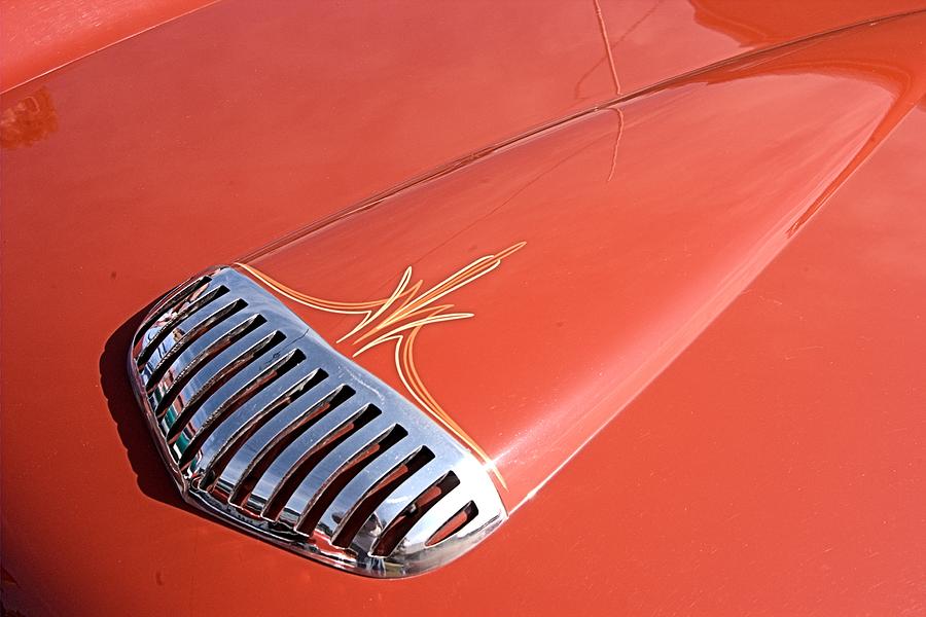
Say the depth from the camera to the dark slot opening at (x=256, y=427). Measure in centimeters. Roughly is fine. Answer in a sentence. Relative to the camera, the dark slot opening at (x=256, y=427) sits at a depth of 107 centimeters.
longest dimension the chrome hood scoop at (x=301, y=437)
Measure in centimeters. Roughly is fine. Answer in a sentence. End to end, the chrome hood scoop at (x=301, y=437) spans about 29 centimeters.
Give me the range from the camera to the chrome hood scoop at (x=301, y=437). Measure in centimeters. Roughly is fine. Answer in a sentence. The range from the camera to the chrome hood scoop at (x=301, y=437) is 105 centimeters.
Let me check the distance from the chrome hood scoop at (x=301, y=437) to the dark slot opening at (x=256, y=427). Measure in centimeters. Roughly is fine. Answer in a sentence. The real-world distance between the chrome hood scoop at (x=301, y=437) and the dark slot opening at (x=256, y=427) is approximately 4 centimeters.
